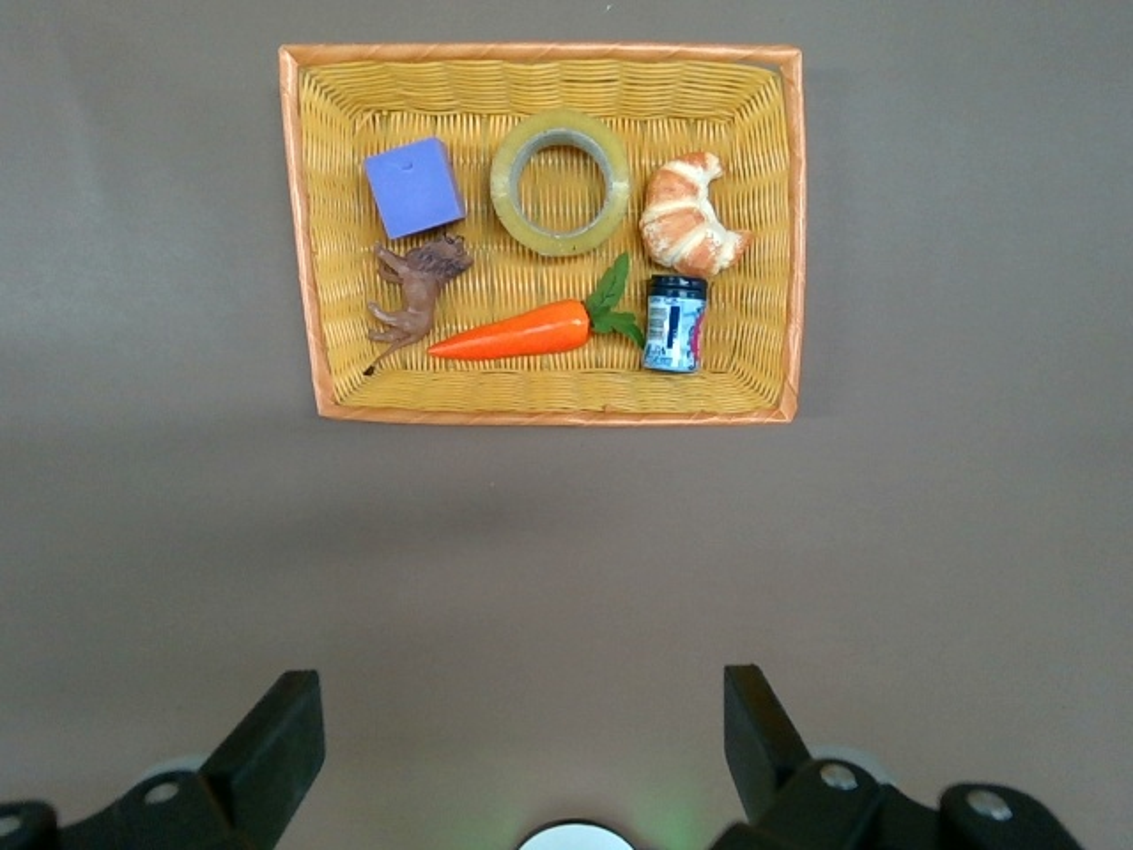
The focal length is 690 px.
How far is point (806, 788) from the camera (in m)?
0.102
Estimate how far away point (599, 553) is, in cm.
64.8
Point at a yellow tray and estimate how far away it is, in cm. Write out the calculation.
Pixel: (360, 101)
Opposite edges: (296, 234), (804, 234)
Size in the image = 804 − 296 = 508 px
Real size ≈ 39.8 cm
Distance = focal length × real size ÷ size in the image = 690 × 39.8 ÷ 508 = 54.1 cm
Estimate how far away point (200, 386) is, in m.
0.620
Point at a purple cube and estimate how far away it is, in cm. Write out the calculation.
Pixel: (418, 199)
Opposite edges: (401, 147), (429, 230)
Size in the image = √((429 − 401)² + (230 − 147)²) = 88 px
Real size ≈ 6.4 cm
Distance = focal length × real size ÷ size in the image = 690 × 6.4 ÷ 88 = 50.2 cm
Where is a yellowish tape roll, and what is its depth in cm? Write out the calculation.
Pixel: (569, 128)
Opposite edges: (560, 110), (560, 255)
Size in the image = 255 − 110 = 145 px
Real size ≈ 11.1 cm
Distance = focal length × real size ÷ size in the image = 690 × 11.1 ÷ 145 = 52.8 cm
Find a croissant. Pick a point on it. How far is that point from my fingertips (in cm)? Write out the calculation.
Where the fingertips would meet: at (525, 677), depth ≈ 16.4 cm
Croissant: at (685, 238), depth ≈ 55.5 cm
Forward = object depth − fingertip depth = 55.5 − 16.4 = 39.1 cm
Right of the fingertips ≈ 10.4 cm
Down from the fingertips ≈ -21.4 cm
Distance = √(forward² + right² + down²) = √(39.1² + 10.4² + (-21.4)²) = 45.8 cm
